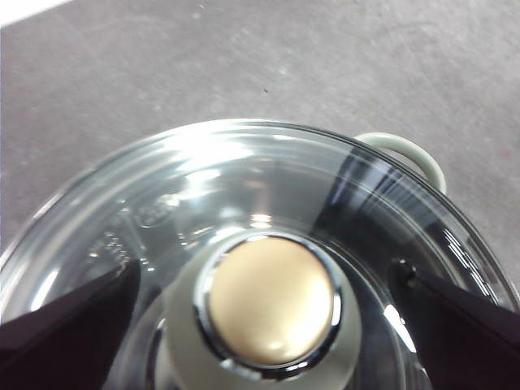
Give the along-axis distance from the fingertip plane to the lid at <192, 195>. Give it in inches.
3.7 inches
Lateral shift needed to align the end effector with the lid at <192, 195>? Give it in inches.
1.7 inches left
